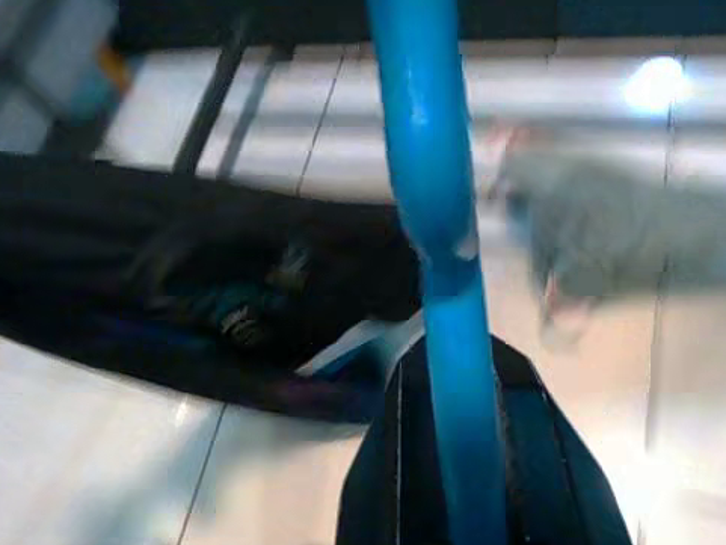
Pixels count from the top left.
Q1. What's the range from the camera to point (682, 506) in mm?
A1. 668 millimeters.

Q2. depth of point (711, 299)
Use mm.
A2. 752 millimeters.

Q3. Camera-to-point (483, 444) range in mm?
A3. 66 millimeters.

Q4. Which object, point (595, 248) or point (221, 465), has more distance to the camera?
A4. Point (221, 465).

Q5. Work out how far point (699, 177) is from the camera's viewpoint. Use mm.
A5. 790 millimeters.

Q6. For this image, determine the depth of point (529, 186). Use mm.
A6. 716 millimeters.

